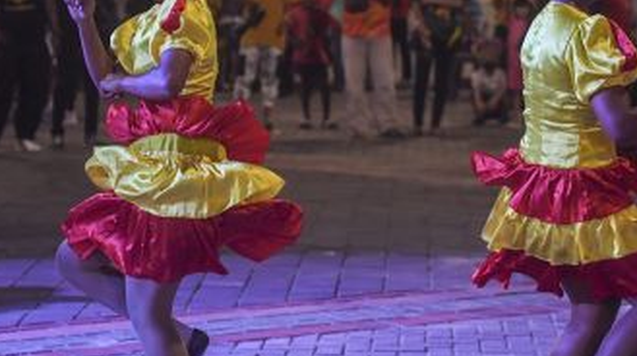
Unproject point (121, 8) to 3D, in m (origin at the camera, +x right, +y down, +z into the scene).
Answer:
(-1.92, -1.65, 22.40)

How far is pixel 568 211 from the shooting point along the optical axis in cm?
664

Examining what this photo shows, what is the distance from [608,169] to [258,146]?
1064mm

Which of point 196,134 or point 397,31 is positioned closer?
point 196,134

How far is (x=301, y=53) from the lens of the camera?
69.0 feet

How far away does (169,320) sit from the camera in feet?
22.2

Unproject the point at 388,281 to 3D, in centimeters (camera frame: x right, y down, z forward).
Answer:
(33, 50, 1101)

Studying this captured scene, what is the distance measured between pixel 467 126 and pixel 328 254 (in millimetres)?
9505

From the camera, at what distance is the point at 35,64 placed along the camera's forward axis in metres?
18.1

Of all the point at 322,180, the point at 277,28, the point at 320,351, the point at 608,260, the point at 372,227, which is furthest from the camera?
the point at 277,28

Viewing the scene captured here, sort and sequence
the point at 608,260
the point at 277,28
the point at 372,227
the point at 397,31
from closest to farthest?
the point at 608,260
the point at 372,227
the point at 277,28
the point at 397,31

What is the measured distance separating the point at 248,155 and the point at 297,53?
14.2m

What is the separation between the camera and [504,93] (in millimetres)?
21562

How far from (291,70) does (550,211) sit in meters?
19.3

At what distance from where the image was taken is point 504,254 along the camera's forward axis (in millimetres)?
6811

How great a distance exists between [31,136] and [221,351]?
9731mm

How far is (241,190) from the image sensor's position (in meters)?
6.73

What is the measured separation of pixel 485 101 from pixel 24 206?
312 inches

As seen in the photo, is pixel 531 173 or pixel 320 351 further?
pixel 320 351

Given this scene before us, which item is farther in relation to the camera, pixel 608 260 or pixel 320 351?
pixel 320 351

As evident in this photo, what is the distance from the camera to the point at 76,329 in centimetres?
950

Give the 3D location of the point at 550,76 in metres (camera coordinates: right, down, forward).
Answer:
(0.68, -0.30, 6.68)

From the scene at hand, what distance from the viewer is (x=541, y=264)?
6746mm
